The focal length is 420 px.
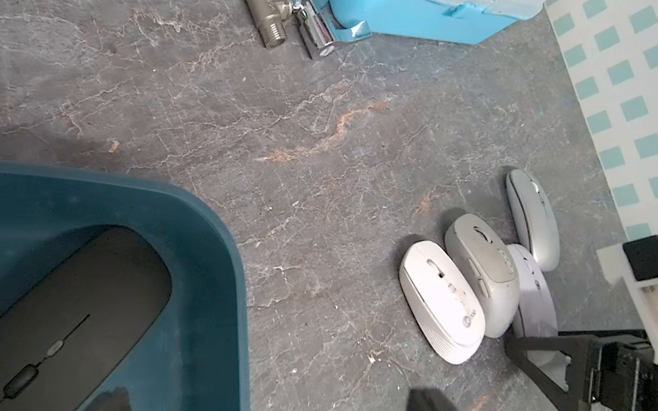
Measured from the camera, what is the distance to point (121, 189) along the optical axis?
190 millimetres

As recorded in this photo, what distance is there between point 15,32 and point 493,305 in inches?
16.51

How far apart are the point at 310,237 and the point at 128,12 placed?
0.212m

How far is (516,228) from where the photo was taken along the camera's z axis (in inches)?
20.16

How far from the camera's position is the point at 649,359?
37.2 centimetres

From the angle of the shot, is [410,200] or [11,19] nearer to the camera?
[11,19]

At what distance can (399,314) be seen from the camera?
0.370m

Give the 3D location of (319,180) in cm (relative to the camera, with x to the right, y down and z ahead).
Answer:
(-1.0, -2.0, 35.3)

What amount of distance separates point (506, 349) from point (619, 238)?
336mm

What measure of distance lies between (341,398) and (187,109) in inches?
8.94

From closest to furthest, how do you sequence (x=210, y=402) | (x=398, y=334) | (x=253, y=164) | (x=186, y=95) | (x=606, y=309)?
1. (x=210, y=402)
2. (x=186, y=95)
3. (x=253, y=164)
4. (x=398, y=334)
5. (x=606, y=309)

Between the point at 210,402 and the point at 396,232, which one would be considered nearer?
the point at 210,402

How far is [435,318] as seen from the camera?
36.1 cm

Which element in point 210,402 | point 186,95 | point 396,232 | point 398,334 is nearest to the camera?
point 210,402

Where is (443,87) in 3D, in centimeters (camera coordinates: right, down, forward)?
(12.8, -12.9, 50.4)

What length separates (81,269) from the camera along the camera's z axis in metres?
0.203

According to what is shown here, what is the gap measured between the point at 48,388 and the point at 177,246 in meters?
0.092

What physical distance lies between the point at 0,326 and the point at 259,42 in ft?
0.894

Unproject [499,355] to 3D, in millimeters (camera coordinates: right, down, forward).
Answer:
(156, 131, 435)

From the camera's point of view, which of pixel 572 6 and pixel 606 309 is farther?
pixel 572 6

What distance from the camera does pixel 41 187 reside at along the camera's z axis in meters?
0.175

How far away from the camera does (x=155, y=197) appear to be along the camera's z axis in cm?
20.1

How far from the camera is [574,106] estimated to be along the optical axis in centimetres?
70.7
